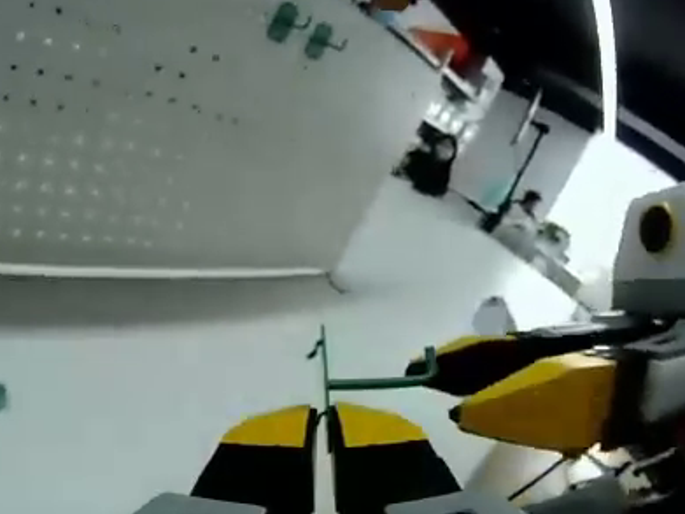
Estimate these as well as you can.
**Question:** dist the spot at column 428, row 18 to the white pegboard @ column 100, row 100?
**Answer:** 449.0cm.

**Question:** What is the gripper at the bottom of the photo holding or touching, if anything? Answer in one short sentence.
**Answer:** It is holding a thin green hook between its yellow and black fingertips.

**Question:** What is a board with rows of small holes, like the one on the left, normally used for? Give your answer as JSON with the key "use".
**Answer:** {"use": "holding hooks so that tools or other items can be hung up"}

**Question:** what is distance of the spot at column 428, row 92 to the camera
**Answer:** 52.1cm.

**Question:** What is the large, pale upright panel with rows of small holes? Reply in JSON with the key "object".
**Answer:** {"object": "pegboard"}

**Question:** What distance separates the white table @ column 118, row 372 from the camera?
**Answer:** 26.9cm.

